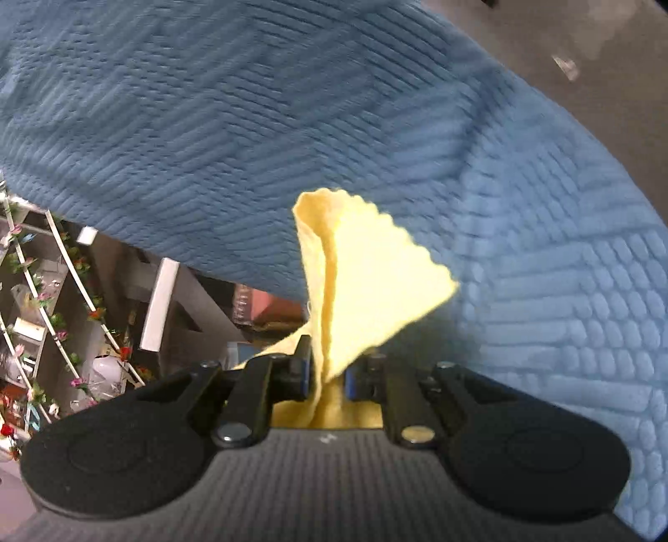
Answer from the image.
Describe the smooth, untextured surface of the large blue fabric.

The large blue fabric isn't smooth; it has a raised, quilted-looking pattern.

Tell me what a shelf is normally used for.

A shelf is normally used for storing or displaying things.

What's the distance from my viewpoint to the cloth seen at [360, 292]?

10.7 cm

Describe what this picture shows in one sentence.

A black gripper pinches a piece of yellow cloth in front of a blue, textured fabric surface, with a cluttered shelf area decorated with flowery vines off to the left.

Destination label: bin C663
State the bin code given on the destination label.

The bin code is C663.

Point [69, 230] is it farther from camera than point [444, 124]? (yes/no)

yes

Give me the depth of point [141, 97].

19.2 cm

